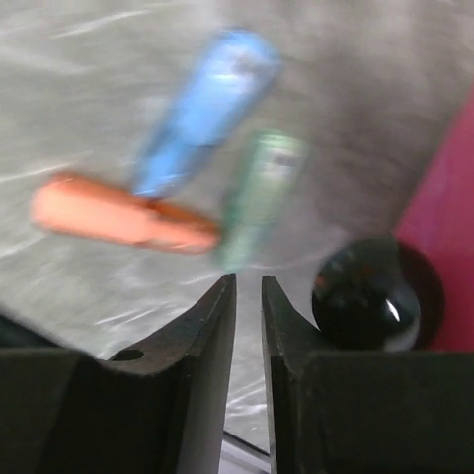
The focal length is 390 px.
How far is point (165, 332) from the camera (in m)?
0.089
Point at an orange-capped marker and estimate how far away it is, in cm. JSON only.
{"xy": [74, 204], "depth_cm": 16.9}
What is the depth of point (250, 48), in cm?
15.5
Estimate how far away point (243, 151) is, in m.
0.194
